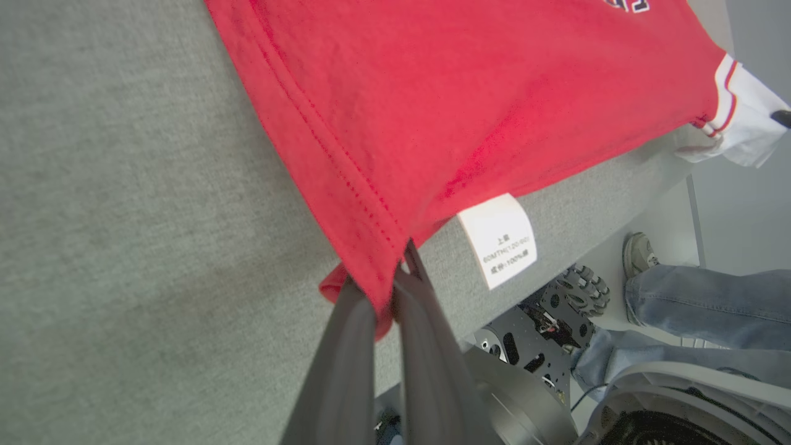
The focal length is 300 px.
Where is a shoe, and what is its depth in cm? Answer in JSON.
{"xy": [639, 253], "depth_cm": 119.9}
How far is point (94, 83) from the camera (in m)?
0.105
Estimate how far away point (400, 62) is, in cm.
14.2
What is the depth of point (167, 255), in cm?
11.8
